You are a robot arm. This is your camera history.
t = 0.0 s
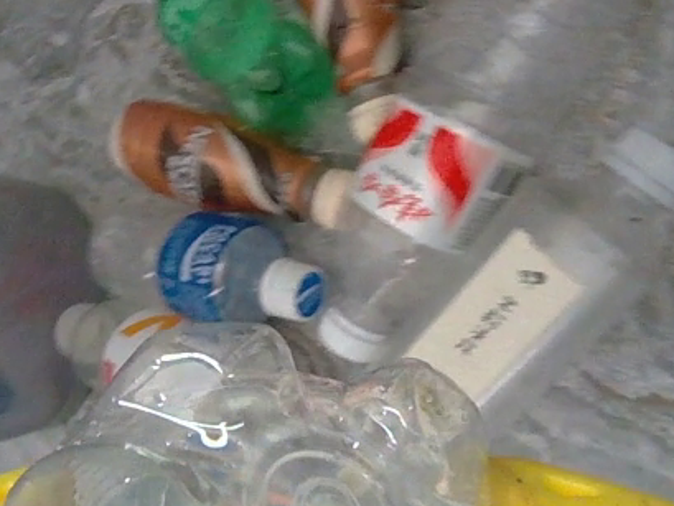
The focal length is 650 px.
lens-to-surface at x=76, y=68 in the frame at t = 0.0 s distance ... 52.1 cm.
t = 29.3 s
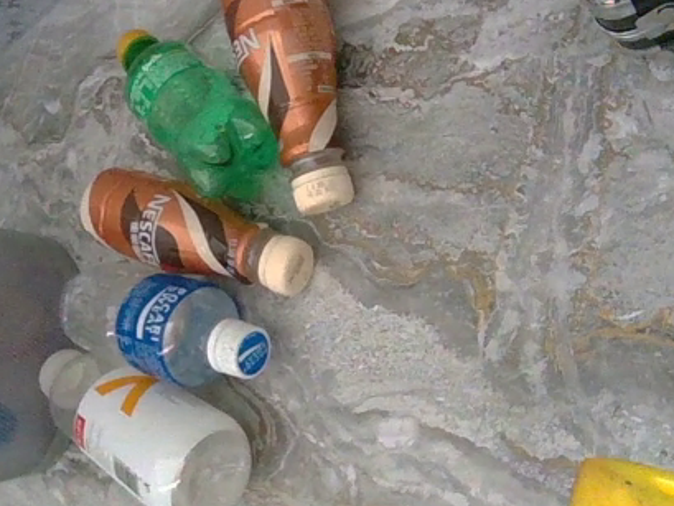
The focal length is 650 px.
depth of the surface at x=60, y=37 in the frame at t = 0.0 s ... 53.8 cm.
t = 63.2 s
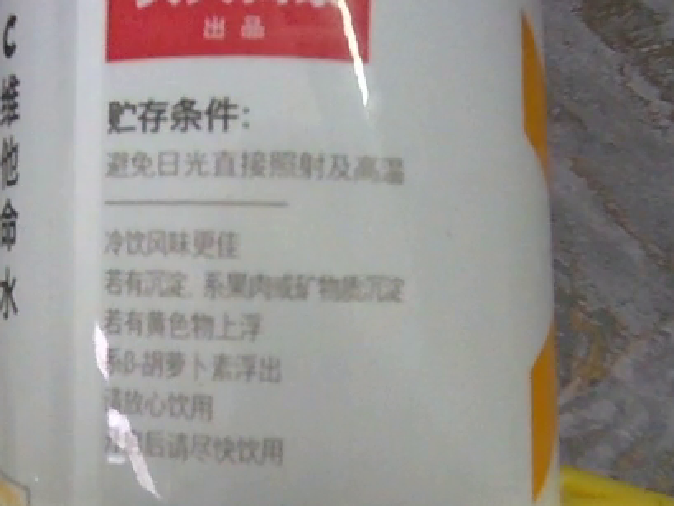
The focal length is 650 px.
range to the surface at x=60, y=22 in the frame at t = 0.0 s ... 53.8 cm.
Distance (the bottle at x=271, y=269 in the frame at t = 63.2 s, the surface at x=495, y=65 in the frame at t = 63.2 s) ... 3.1 cm.
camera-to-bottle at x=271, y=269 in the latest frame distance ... 5.6 cm.
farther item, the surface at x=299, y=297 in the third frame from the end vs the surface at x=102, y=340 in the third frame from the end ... The surface at x=102, y=340 in the third frame from the end.
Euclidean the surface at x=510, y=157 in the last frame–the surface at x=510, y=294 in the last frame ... 1.3 cm.
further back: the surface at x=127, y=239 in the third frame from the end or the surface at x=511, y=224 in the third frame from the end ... The surface at x=127, y=239 in the third frame from the end.
